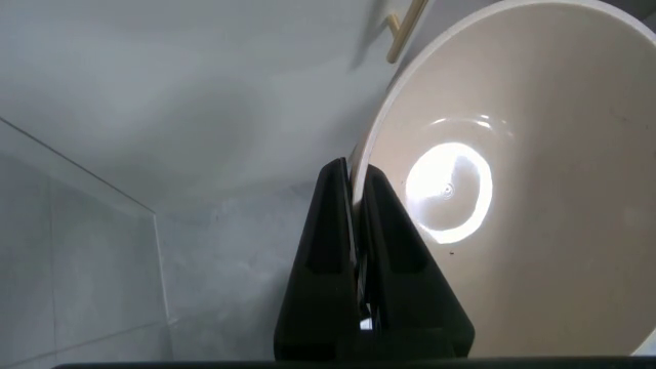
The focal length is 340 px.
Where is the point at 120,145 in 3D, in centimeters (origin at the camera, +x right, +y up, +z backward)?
(-25.4, 5.4, -41.0)

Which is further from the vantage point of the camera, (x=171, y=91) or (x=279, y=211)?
(x=279, y=211)

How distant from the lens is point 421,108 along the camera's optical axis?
15.3 centimetres

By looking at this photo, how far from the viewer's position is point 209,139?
0.457 metres

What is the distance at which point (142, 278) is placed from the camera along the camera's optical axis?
641 mm

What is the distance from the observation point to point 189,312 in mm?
712

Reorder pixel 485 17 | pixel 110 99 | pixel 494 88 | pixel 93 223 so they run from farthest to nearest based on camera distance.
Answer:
1. pixel 93 223
2. pixel 110 99
3. pixel 494 88
4. pixel 485 17

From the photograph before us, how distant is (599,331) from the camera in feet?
0.466

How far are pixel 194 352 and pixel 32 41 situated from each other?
2.110ft

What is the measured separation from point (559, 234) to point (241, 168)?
0.492 meters

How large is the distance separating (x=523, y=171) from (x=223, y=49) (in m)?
0.259

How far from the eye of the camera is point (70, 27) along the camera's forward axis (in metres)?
0.239

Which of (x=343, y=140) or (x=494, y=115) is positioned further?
(x=343, y=140)

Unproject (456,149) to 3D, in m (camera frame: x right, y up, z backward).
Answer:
(0.069, 0.021, -0.177)

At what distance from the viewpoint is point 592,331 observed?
0.470ft

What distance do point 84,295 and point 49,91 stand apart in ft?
0.955

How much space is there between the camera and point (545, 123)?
0.166m

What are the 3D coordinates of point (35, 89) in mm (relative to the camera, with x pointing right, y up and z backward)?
(-254, 87, -289)

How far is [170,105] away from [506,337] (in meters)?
0.362

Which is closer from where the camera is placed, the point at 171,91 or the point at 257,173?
the point at 171,91

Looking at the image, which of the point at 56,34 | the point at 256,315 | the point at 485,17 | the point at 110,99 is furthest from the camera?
the point at 256,315

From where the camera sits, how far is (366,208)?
97 mm

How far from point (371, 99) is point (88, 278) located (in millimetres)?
473
